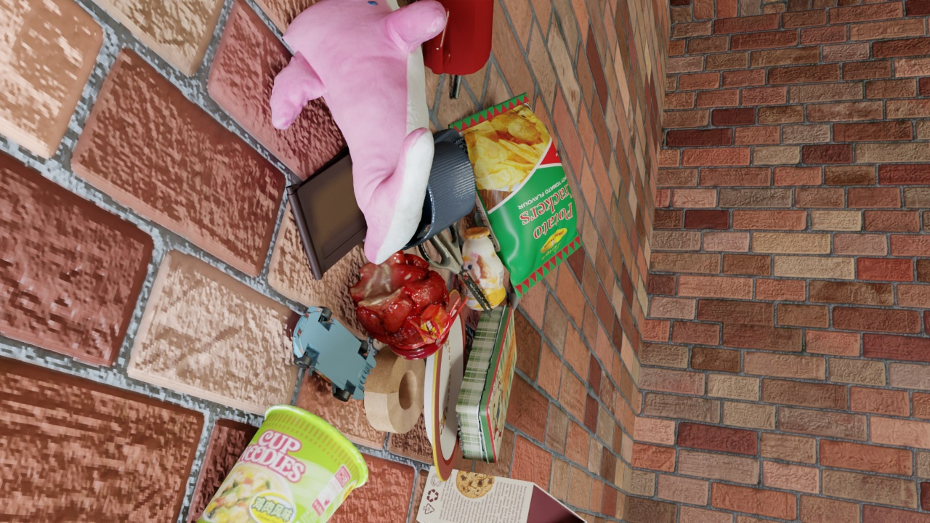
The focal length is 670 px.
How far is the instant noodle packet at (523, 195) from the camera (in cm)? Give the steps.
Edges: (488, 108), (554, 269)
Actual size ≈ 25.1 cm
Apparent size = √((554 − 488)² + (269 − 108)²) = 174 px
Distance from the camera = focal length × actual size / apparent size = 670 × 25.1 / 174 = 96.6 cm
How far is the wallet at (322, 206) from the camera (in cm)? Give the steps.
Edges: (346, 148), (317, 279)
Actual size ≈ 12.7 cm
Apparent size = √((346 − 317)² + (279 − 148)²) = 134 px
Distance from the camera = focal length × actual size / apparent size = 670 × 12.7 / 134 = 63.5 cm
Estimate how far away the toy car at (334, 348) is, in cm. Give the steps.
Edges: (295, 326), (366, 378)
Actual size ≈ 8.1 cm
Apparent size = √((366 − 295)² + (378 − 326)²) = 88 px
Distance from the camera = focal length × actual size / apparent size = 670 × 8.1 / 88 = 61.7 cm
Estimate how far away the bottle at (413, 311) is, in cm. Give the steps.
Edges: (359, 270), (449, 331)
Actual size ≈ 10.9 cm
Apparent size = √((449 − 359)² + (331 − 270)²) = 109 px
Distance from the camera = focal length × actual size / apparent size = 670 × 10.9 / 109 = 67.0 cm
